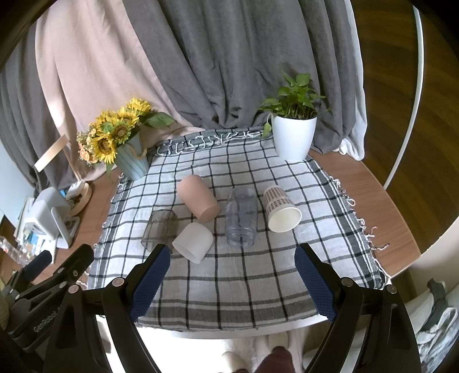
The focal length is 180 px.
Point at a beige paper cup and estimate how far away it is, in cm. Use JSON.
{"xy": [284, 215], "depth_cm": 33.8}
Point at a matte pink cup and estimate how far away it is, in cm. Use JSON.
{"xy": [195, 193], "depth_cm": 39.5}
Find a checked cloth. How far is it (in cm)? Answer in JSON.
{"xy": [238, 288], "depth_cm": 29.8}
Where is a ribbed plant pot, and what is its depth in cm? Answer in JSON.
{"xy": [131, 155], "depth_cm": 49.4}
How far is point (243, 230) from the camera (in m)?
0.320
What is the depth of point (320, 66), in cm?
36.0
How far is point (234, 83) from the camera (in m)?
0.456
